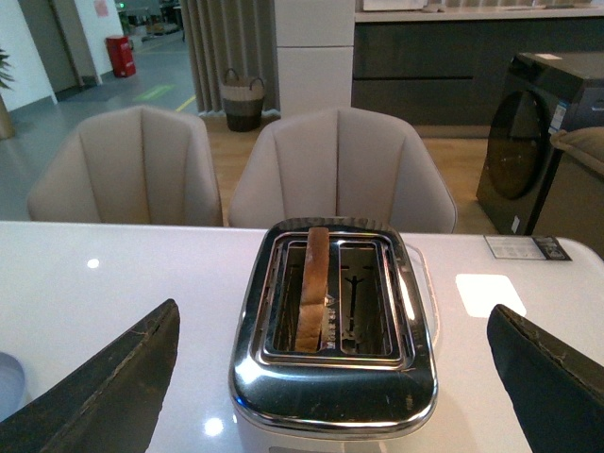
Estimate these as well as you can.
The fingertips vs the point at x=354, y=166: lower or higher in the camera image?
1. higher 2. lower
2
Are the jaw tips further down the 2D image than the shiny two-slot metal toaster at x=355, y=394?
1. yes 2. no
2
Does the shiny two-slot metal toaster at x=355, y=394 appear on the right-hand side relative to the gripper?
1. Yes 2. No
1
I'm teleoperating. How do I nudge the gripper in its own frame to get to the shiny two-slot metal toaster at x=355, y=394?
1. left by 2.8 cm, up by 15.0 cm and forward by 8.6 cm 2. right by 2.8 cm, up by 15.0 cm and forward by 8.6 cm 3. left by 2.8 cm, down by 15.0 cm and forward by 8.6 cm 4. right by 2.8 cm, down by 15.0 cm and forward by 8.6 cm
4
